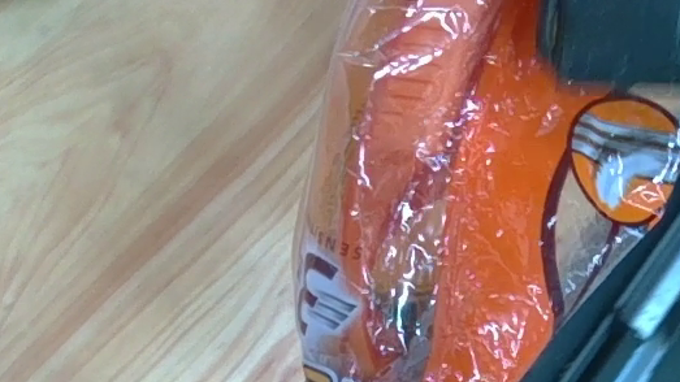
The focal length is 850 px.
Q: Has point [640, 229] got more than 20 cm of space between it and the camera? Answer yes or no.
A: No.
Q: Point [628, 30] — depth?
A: 8.7 cm.
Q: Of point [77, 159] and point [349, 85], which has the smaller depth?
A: Point [349, 85].
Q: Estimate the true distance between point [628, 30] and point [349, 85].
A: 3.0 cm.
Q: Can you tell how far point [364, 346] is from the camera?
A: 9.6 cm.
